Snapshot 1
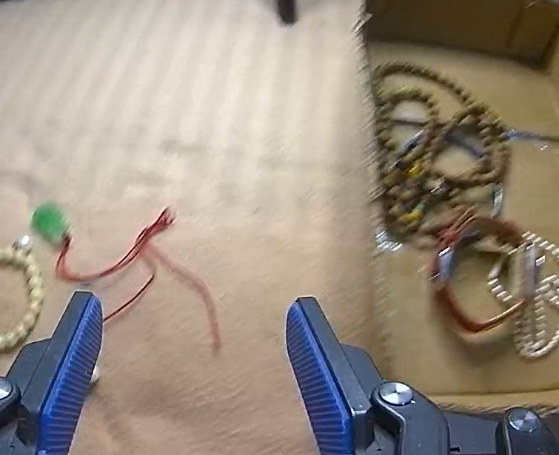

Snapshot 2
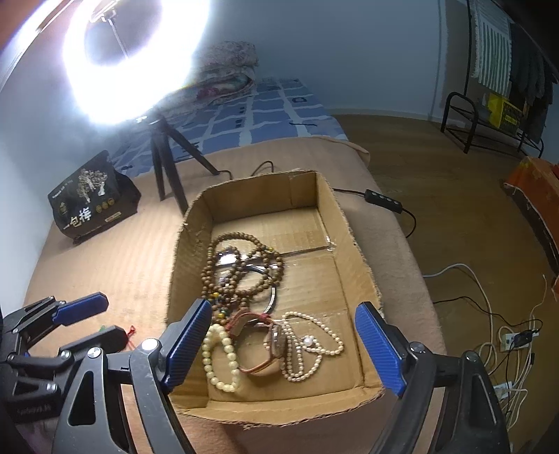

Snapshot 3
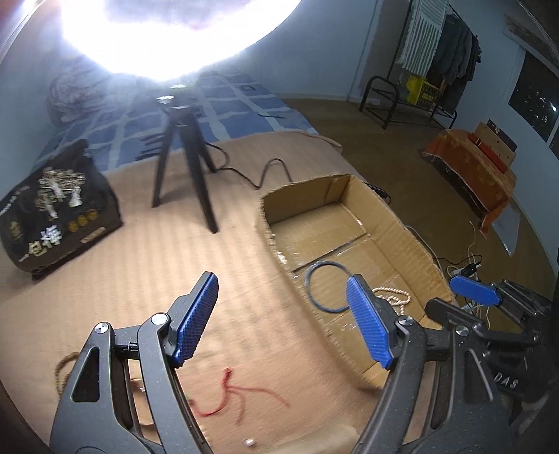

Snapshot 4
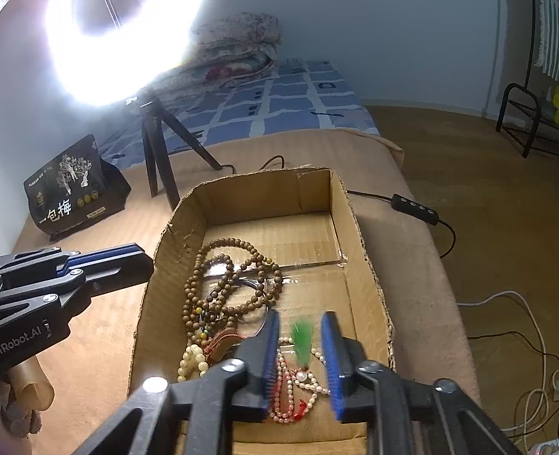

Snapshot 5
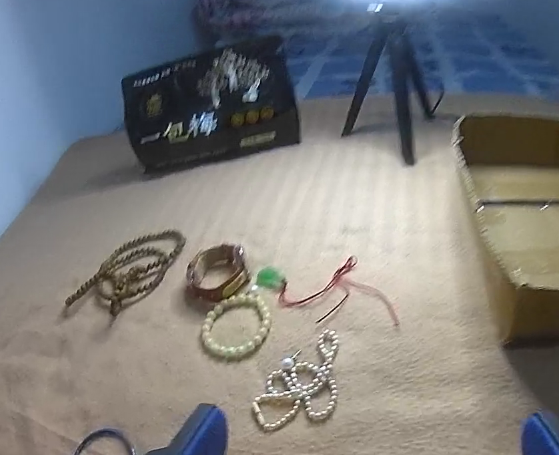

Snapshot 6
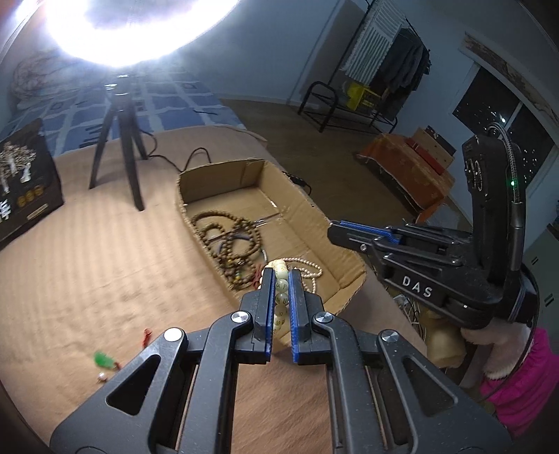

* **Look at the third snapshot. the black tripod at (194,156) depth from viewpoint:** 9.7 inches
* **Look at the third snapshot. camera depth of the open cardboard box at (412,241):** 10.3 inches
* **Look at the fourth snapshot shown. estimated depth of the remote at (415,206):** 11.7 inches
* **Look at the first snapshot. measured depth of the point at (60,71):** 11.7 inches
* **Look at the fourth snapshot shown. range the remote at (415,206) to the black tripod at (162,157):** 13.5 inches
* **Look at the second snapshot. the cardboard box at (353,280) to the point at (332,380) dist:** 4.0 inches
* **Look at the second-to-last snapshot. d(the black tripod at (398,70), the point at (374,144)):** 4.2 inches
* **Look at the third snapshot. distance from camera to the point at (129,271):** 9.3 inches
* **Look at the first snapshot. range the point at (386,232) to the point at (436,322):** 2.2 inches
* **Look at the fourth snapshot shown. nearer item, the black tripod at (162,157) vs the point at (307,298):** the point at (307,298)
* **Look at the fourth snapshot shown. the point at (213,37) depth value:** 30.2 inches
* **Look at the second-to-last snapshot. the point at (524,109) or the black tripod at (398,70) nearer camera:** the black tripod at (398,70)
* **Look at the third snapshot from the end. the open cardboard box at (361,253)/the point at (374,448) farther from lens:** the open cardboard box at (361,253)
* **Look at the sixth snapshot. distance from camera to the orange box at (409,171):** 51.6 inches
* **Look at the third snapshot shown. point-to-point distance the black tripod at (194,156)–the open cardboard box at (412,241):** 12.3 inches
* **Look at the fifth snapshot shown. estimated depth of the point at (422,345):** 10.6 inches
